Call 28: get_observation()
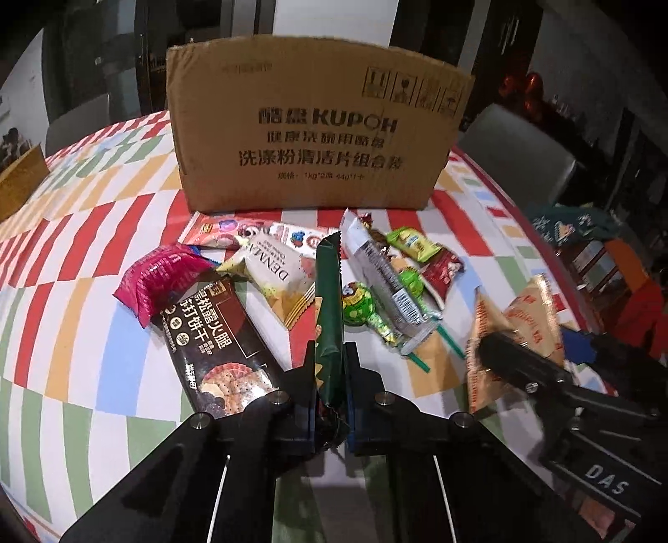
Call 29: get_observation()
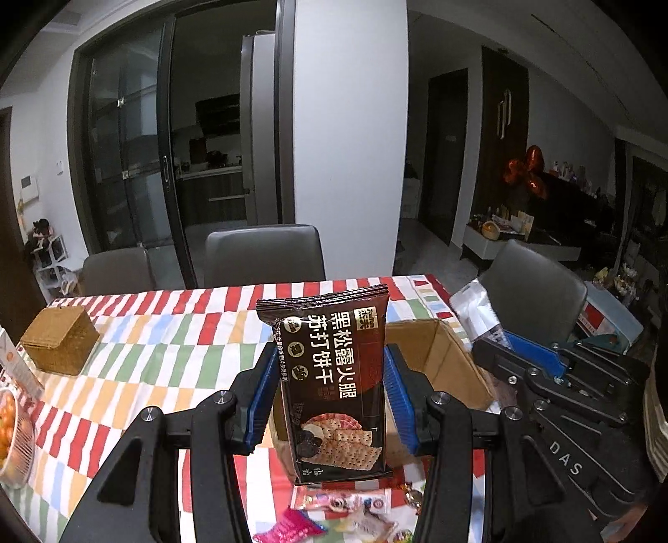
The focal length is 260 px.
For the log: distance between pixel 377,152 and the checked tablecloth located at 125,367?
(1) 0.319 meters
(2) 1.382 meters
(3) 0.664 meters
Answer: (2)
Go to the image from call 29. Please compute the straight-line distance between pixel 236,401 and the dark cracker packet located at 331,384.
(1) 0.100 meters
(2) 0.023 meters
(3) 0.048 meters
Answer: (3)
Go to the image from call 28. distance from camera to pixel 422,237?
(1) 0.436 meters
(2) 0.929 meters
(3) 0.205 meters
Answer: (3)
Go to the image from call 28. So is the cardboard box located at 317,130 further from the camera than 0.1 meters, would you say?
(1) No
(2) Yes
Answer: (2)
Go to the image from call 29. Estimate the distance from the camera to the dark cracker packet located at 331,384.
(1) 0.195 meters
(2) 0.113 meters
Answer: (2)
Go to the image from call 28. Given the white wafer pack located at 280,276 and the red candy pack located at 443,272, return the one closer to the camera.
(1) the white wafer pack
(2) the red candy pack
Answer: (1)
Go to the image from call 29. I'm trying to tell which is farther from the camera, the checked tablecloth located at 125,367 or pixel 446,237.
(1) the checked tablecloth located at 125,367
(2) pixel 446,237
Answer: (2)
